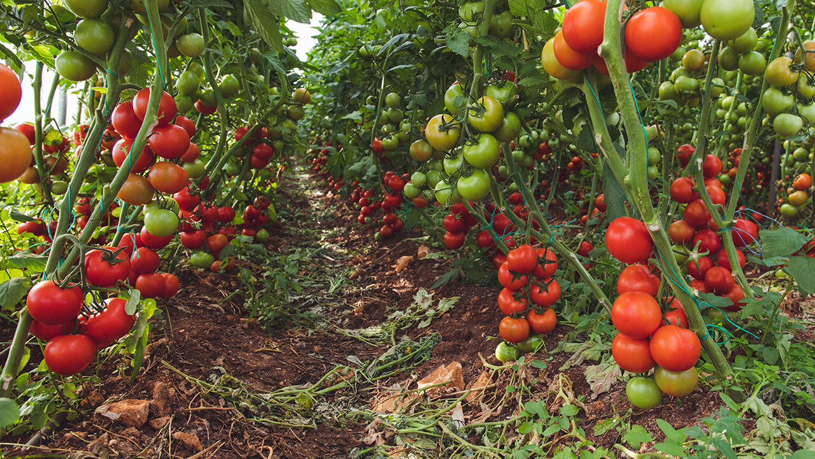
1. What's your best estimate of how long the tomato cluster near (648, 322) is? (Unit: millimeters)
253
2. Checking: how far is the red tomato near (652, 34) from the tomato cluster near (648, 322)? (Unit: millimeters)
372
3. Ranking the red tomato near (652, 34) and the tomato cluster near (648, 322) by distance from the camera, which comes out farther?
tomato cluster
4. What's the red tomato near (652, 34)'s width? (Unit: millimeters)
69
